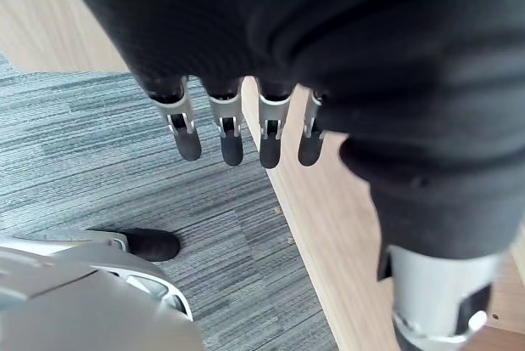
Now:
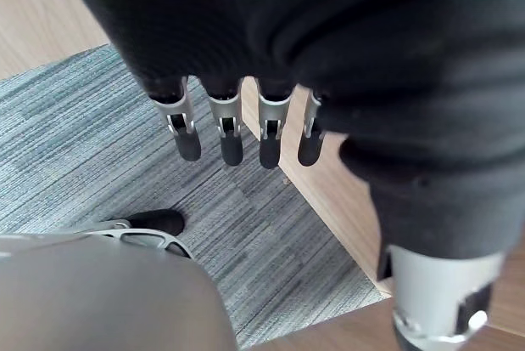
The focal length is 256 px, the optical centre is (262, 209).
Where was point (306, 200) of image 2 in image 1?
[304, 264]
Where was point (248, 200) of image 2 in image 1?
[248, 248]
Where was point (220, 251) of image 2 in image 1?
[203, 291]
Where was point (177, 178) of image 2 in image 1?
[188, 206]
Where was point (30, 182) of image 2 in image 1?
[51, 168]
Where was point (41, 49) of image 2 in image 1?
[110, 59]
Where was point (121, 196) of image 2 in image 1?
[129, 207]
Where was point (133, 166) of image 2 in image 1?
[152, 182]
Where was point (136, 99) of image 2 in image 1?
hidden
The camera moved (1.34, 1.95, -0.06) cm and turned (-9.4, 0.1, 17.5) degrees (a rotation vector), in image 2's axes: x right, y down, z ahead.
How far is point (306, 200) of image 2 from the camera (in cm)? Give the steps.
Same point in image 1: (304, 264)
Lens distortion: small
With the camera's turn undone = (304, 264) rotated by (9.4, -0.1, -17.5) degrees = (311, 207)
Shift in y = 207 − 200 = 7 px, too small to triangulate
Depth ≈ 66.1 cm
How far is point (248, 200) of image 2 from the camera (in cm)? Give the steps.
Same point in image 1: (248, 248)
Lens distortion: small
With the camera's turn undone = (248, 248) rotated by (9.4, -0.1, -17.5) degrees = (254, 209)
Shift in y = 209 − 200 = 9 px, too small to triangulate
Depth ≈ 61.8 cm
